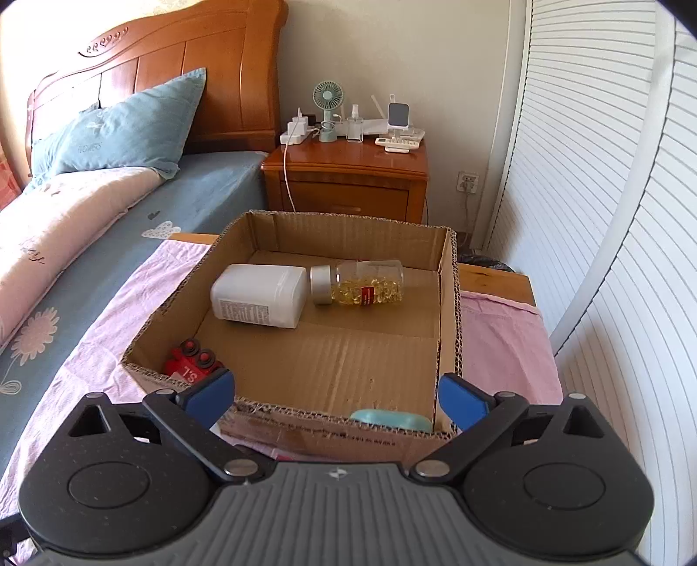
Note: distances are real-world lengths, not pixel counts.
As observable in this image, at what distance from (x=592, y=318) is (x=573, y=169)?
368 mm

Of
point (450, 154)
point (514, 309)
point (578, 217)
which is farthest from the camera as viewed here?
point (450, 154)

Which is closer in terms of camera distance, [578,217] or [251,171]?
[578,217]

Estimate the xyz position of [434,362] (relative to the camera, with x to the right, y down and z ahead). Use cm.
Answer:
(8.9, 5.8, 28.3)

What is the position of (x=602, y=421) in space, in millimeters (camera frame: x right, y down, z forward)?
(72, 33, 61)

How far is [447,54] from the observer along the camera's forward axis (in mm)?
853

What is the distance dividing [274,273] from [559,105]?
2.788 ft

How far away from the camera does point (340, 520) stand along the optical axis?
43 mm

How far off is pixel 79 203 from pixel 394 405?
846mm

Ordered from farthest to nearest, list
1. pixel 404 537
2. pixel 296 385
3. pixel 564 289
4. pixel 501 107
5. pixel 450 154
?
pixel 450 154 > pixel 501 107 > pixel 564 289 > pixel 296 385 > pixel 404 537

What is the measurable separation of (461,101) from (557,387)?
1.090m

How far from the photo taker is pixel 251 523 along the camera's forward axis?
41 mm

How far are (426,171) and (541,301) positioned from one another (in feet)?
1.530

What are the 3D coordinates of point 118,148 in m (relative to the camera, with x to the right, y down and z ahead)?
(-0.722, -0.497, 0.807)

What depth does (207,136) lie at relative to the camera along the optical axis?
1.010 meters

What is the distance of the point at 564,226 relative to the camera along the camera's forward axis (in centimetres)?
62.2

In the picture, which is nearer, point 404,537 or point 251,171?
point 404,537

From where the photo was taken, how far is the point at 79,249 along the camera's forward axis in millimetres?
603

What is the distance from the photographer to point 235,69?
2.808 feet

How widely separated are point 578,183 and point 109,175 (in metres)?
1.246

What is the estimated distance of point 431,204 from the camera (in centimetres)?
128.0

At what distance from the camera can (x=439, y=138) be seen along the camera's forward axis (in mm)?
1083
